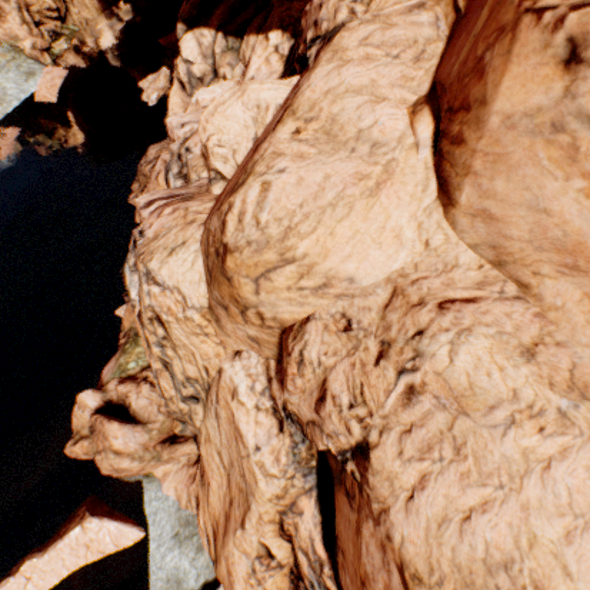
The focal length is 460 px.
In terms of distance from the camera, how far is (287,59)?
49.2ft

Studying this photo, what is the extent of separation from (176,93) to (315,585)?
17.6 metres

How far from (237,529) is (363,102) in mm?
9128

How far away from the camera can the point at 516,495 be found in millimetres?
5066

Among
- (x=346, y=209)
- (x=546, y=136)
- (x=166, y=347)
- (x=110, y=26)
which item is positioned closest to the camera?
(x=546, y=136)

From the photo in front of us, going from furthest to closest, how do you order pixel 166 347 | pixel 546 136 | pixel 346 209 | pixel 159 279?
pixel 166 347 > pixel 159 279 > pixel 346 209 > pixel 546 136

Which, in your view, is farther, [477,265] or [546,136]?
[477,265]

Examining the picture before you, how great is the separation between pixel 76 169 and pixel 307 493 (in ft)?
67.0

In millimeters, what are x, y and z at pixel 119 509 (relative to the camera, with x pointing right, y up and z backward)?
(-4845, -5860, -14220)

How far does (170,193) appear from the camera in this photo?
12.7 m

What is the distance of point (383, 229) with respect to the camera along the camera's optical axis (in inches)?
283

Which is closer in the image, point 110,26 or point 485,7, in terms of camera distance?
point 485,7

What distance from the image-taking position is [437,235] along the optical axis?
6.92 meters

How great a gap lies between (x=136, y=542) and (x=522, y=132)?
13826 millimetres

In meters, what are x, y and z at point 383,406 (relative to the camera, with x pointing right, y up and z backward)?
(1.15, -1.38, -6.02)

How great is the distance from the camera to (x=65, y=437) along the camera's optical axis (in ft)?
51.5

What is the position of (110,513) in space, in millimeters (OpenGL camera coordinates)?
(-4967, -5840, -13926)

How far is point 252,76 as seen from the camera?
1541 cm

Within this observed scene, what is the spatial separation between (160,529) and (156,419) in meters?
2.79

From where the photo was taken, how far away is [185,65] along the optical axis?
17.7 meters

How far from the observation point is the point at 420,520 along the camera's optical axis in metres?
5.31

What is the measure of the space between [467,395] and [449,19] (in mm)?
7109
